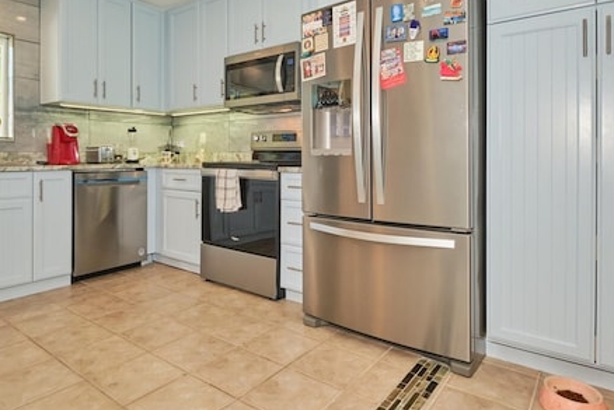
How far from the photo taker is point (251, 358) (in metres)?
2.07

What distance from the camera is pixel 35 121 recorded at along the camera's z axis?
346cm

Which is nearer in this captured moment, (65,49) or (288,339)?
(288,339)

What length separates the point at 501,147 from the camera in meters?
1.91

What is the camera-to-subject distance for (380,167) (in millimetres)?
2044

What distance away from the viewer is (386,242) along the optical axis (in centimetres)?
207

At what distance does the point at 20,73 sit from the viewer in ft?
10.9

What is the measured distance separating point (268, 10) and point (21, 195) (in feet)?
7.40

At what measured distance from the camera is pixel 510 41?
72.1 inches

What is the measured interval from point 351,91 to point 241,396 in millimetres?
1513

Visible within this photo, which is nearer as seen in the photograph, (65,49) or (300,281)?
(300,281)

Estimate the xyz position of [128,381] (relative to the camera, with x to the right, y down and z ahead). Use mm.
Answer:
(-777, 758, 1860)

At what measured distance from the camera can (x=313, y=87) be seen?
90.6 inches

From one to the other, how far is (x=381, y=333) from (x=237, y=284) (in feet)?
4.21

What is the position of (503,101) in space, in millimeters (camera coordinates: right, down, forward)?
(909, -484, 1875)

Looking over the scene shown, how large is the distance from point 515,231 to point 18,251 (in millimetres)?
3105

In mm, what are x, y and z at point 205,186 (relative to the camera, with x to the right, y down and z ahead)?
(-797, -152, 3216)

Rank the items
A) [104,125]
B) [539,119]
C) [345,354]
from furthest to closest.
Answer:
[104,125]
[345,354]
[539,119]

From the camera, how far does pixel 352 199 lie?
7.15 ft

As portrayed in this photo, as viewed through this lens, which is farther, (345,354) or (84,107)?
(84,107)

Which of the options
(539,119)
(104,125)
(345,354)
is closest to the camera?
(539,119)

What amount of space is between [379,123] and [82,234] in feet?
8.23

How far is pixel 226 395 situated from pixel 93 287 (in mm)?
1893
